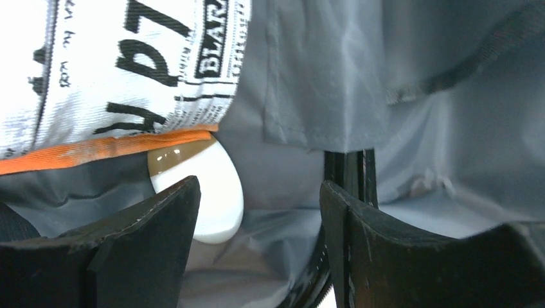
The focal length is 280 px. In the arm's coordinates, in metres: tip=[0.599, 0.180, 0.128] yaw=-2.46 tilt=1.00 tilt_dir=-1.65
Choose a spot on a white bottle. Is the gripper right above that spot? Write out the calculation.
White bottle: pixel (197, 158)
Going straight down, the gripper lands at: (188, 163)
Error right in the picture ≈ 0.008 m
Error up in the picture ≈ 0.002 m
Picture right, in the arm's axes = (cos(yaw), sin(yaw)) = (cos(-2.46), sin(-2.46)) = (-0.777, -0.630)
Picture up, in the arm's axes = (-sin(yaw), cos(yaw)) = (0.630, -0.777)
Move = error right × picture right + error up × picture up = 0.008 × (-0.777, -0.630) + 0.002 × (0.630, -0.777) = (-0.005, -0.007) m
Target = tip + move = (0.599, 0.180) + (-0.005, -0.007) = (0.594, 0.173) m
Distance to move = √((-0.005)² + (-0.007)²) = 0.009 m
Lined up (within 0.02 m)? 0.009 < 0.02, so yes
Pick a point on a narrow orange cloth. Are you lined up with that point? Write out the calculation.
Narrow orange cloth: pixel (67, 155)
Going straight down, the gripper lands at: (188, 163)
Error right in the picture ≈ -0.072 m
Error up in the picture ≈ 0.020 m
Picture right, in the arm's axes = (cos(yaw), sin(yaw)) = (cos(-2.46), sin(-2.46)) = (-0.777, -0.630)
Picture up, in the arm's axes = (-sin(yaw), cos(yaw)) = (0.630, -0.777)
Move = error right × picture right + error up × picture up = -0.072 × (-0.777, -0.630) + 0.020 × (0.630, -0.777) = (0.069, 0.030) m
Target = tip + move = (0.599, 0.180) + (0.069, 0.030) = (0.668, 0.210) m
Distance to move = √(0.069² + 0.030²) = 0.075 m
Lined up (within 0.02 m)? 0.075 ≥ 0.02, so no
